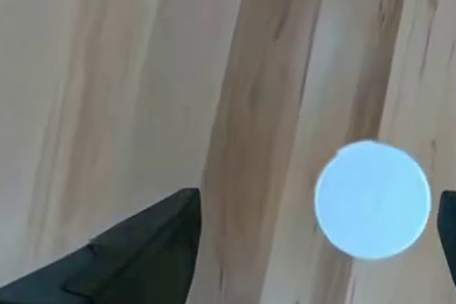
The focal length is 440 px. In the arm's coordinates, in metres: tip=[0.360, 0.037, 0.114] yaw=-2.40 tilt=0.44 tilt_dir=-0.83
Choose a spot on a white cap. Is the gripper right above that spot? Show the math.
White cap: pixel (372, 201)
Spot straight below the gripper: (316, 199)
Gap right in the image ≈ 0.021 m
Gap up in the image ≈ 0.000 m
Image right, in the arm's axes = (cos(yaw), sin(yaw)) = (cos(-2.40), sin(-2.40)) = (-0.737, -0.675)
Image up, in the arm's axes = (-sin(yaw), cos(yaw)) = (0.675, -0.737)
Move = gap right · image right + gap up · image up = 0.021 · (-0.737, -0.675) + 0.000 · (0.675, -0.737) = (-0.015, -0.014) m
Target = tip + move = (0.360, 0.037) + (-0.015, -0.014) = (0.345, 0.023) m
Distance to move = √((-0.015)² + (-0.014)²) = 0.021 m
Lined up (within 0.02 m)? 0.021 ≥ 0.02, so no
